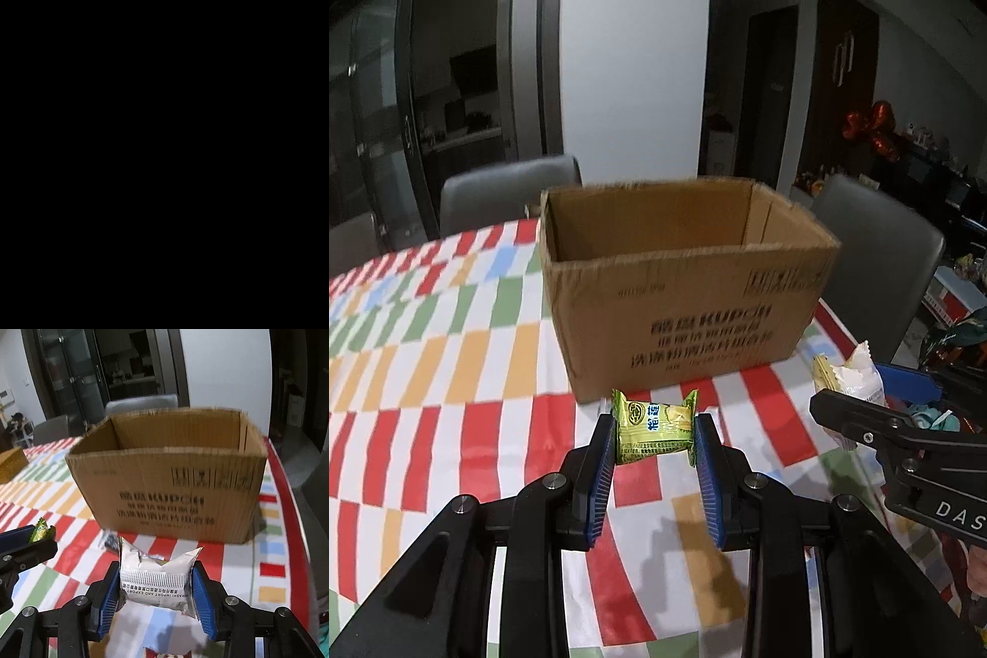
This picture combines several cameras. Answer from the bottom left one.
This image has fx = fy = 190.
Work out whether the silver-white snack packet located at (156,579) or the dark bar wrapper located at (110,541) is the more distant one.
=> The dark bar wrapper.
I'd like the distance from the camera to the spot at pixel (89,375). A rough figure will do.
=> 1352mm.
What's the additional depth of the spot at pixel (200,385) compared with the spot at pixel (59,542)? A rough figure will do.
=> 834mm.
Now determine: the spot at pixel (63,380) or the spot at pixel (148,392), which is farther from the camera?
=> The spot at pixel (148,392).
